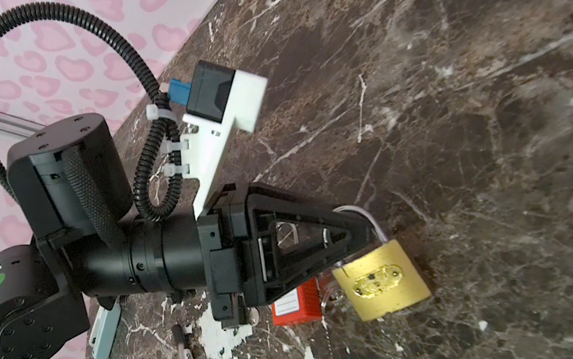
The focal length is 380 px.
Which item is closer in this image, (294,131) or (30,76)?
(294,131)

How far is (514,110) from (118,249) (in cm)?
25.1

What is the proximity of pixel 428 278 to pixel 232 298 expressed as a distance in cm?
12.8

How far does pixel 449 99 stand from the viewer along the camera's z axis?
0.29 m

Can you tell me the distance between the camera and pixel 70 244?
0.24 m

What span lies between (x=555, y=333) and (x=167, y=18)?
619 millimetres

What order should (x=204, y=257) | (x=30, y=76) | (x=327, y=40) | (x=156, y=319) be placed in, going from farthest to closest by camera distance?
(x=30, y=76) > (x=156, y=319) > (x=327, y=40) > (x=204, y=257)

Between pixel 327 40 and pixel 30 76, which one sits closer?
pixel 327 40

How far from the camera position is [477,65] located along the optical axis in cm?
28.9

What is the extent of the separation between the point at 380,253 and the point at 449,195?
0.176 feet

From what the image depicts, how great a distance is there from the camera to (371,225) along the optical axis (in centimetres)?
25.9

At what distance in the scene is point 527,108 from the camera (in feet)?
0.86

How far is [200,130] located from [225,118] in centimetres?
1.6

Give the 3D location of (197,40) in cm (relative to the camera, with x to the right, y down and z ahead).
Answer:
(-14.2, -19.8, 60.4)

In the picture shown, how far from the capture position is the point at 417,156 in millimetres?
300

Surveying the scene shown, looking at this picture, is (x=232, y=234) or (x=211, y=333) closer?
(x=232, y=234)

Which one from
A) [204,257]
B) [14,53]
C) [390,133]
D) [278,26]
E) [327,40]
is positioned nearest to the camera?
[204,257]

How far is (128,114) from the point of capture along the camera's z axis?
2.741ft

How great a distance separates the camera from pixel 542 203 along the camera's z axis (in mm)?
244

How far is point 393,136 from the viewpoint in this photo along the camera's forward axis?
0.32 meters

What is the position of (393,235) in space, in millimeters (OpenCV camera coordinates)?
(71, 39, 296)

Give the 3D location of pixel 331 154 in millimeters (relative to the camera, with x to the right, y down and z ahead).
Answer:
(34, -18, 355)

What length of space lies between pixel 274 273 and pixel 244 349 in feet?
0.56
